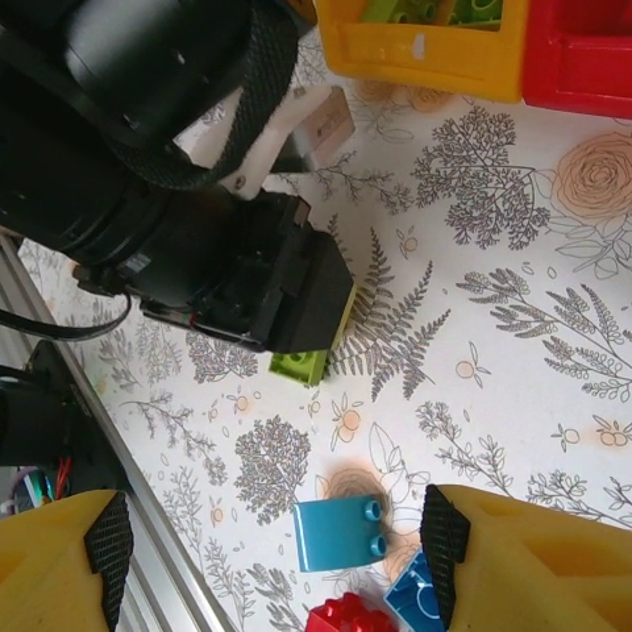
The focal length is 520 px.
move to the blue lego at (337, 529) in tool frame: right by 0.032 m, then down by 0.123 m, then forward by 0.107 m
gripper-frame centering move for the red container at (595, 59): right by 0.124 m, then up by 0.078 m
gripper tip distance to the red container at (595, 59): 0.207 m
